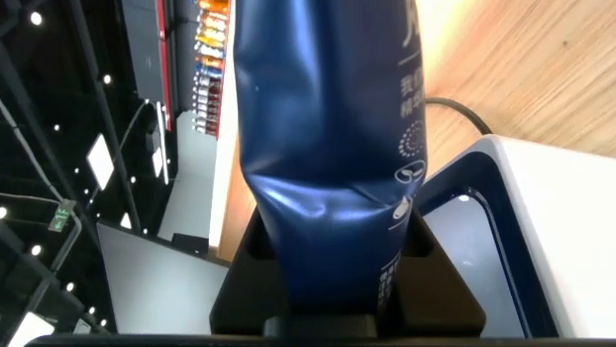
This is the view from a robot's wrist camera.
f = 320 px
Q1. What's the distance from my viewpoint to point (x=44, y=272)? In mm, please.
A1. 3217 mm.

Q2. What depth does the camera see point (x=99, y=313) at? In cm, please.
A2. 411.6 cm.

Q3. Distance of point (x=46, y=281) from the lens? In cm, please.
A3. 326.8 cm.

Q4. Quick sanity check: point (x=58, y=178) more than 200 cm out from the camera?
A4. Yes.

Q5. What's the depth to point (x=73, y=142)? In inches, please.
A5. 130.4 in.

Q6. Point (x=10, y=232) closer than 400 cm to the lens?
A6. Yes.

